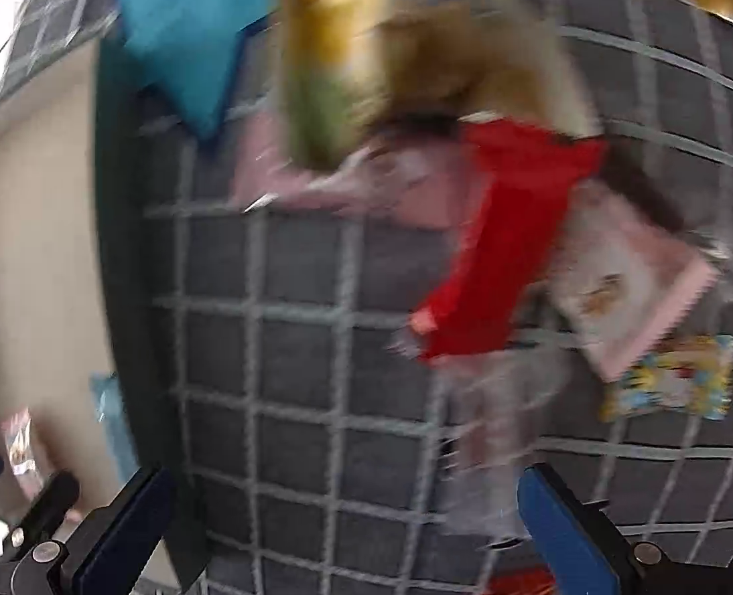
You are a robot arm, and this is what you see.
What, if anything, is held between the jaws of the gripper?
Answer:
Nothing
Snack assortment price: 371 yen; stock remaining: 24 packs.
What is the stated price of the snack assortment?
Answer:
371 yen
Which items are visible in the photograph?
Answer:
Assorted colourful wrapped packets, a checked cloth, a beige and dark-edged object, and gripper jaws
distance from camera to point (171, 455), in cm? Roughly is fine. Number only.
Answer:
21
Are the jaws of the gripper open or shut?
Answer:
Open
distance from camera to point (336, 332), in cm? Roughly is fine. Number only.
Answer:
20
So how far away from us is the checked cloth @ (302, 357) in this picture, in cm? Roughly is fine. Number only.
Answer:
21
